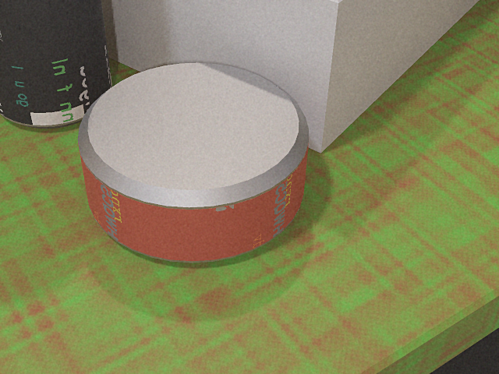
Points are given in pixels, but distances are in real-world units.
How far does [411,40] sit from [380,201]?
0.098 m

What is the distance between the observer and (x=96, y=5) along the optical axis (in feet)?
0.962

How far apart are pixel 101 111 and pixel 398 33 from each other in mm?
140

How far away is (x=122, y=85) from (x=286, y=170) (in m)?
0.077

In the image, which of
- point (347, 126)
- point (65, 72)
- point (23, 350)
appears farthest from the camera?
point (347, 126)

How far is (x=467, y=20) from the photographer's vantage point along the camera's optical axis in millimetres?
395

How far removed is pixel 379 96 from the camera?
33.7cm

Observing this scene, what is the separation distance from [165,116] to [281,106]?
0.144 ft

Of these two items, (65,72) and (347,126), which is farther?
(347,126)

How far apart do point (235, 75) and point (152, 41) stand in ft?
0.209

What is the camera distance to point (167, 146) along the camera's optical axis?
9.90 inches

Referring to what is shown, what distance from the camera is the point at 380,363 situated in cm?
22.9

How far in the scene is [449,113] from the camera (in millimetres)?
330

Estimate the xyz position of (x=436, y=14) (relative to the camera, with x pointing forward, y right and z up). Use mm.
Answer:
(357, 93, 86)

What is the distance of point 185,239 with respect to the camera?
0.245 m

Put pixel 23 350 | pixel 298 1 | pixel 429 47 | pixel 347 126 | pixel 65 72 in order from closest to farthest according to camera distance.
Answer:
pixel 23 350
pixel 298 1
pixel 65 72
pixel 347 126
pixel 429 47

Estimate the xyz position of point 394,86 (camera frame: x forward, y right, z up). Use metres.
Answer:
(0.346, 0.070, 0.049)

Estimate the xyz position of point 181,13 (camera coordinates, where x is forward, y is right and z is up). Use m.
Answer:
(0.309, -0.029, 0.075)

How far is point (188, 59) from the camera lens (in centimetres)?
32.3

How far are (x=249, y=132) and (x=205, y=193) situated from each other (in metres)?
0.035

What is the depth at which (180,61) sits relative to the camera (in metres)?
0.327

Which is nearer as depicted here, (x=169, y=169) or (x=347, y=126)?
(x=169, y=169)

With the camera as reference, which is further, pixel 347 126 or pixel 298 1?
pixel 347 126
